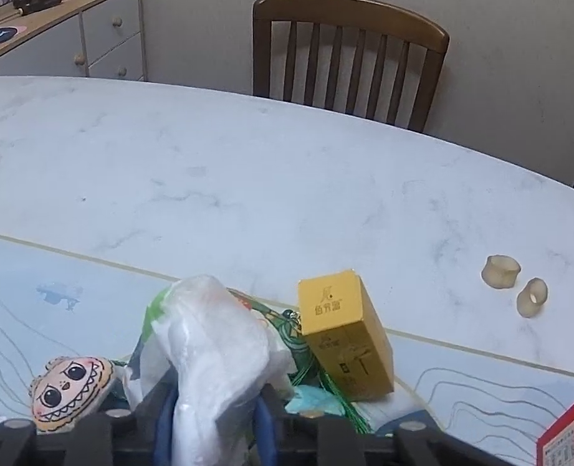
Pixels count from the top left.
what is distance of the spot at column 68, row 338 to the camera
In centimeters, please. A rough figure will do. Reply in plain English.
Seen from the camera, the spot at column 68, row 338 lies at a depth of 27 cm.
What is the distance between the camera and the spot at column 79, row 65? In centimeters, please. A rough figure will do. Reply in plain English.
Relative to the camera, the spot at column 79, row 65 sits at a depth of 88 cm.
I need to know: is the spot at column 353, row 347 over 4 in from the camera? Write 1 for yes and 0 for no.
1
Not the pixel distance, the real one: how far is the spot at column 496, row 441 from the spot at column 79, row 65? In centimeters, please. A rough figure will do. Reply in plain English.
As the crow flies, the spot at column 496, row 441 to the spot at column 79, row 65 is 98 cm.
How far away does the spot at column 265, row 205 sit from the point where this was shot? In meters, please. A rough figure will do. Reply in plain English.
The distance between the lens and the spot at column 265, row 205 is 0.39 m.
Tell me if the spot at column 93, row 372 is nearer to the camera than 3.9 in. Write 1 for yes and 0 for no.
0
